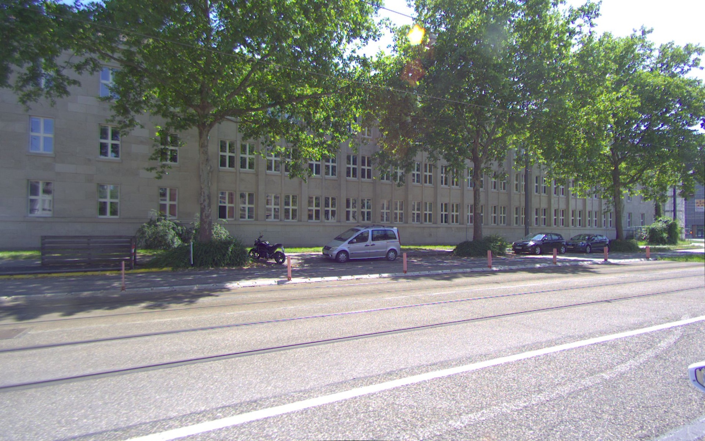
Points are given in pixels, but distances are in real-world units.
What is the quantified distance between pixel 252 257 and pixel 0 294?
381 inches

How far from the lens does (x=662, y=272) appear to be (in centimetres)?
1232

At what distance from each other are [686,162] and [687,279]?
23.9 meters

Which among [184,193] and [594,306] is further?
[184,193]

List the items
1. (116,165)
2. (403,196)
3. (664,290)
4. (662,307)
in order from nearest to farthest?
(662,307)
(664,290)
(116,165)
(403,196)

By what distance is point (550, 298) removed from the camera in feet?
24.5

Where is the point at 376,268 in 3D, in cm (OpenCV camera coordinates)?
(75, 156, 1299)

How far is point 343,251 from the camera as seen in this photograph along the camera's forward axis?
18045 millimetres

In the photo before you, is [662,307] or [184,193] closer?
[662,307]

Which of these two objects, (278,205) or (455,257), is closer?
(455,257)

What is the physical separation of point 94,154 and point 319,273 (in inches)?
754

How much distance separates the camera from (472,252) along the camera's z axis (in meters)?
22.3

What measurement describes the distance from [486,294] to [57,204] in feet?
79.3

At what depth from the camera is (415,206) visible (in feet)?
121

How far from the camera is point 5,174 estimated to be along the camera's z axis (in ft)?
65.5

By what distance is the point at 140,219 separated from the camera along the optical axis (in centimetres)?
2288

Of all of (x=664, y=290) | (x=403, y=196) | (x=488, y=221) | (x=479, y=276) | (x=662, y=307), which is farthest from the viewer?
(x=488, y=221)

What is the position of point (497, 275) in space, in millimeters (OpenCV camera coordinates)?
(4330, 1542, 11020)

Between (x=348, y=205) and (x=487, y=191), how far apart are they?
15.7 meters

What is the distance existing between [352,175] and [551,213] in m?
26.4

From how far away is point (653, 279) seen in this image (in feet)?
34.5

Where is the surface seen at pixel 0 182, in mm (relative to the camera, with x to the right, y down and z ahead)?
(-19509, -2166, 19905)

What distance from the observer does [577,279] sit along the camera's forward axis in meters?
10.3
